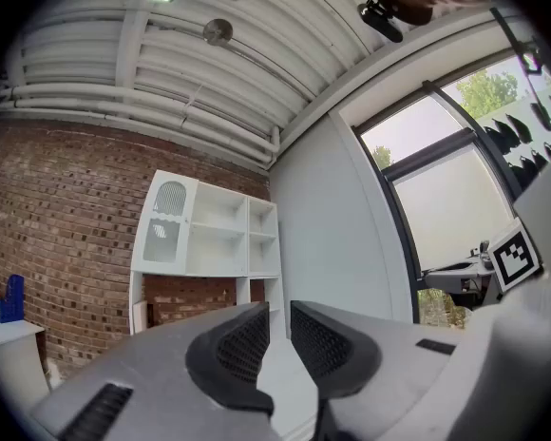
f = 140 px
1. How far are point (403, 277) and point (276, 341) from each other (metres)? Number only.
0.939
2. Which is nearer in depth, the hutch near (212, 237) or point (403, 277)?
point (403, 277)
3. Looking from the camera, how much further away is point (185, 150) than point (399, 302) (metres)? Number only.
0.780
